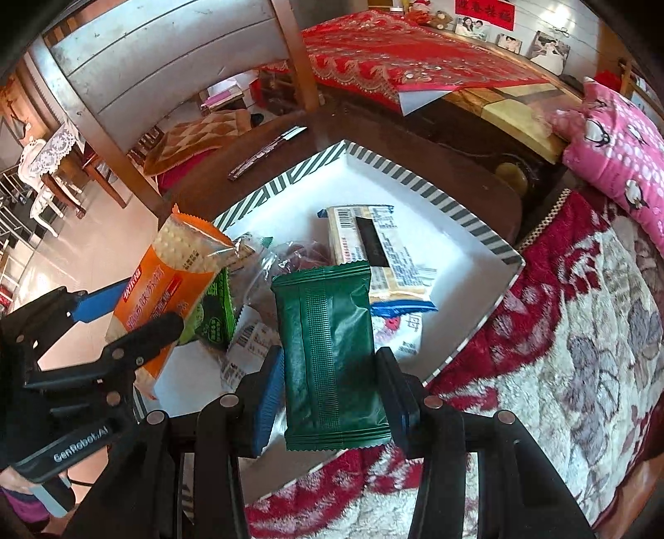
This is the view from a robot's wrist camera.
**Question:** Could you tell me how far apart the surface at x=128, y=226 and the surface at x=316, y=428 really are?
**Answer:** Estimated: 1.517 meters.

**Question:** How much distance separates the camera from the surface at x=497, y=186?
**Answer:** Around 0.239 meters.

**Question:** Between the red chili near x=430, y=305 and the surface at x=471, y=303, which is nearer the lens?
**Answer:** I don't see the red chili anywhere in the frame.

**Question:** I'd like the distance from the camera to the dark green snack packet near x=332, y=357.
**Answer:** I'd say 0.116 meters.

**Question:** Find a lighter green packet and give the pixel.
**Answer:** x=214, y=315

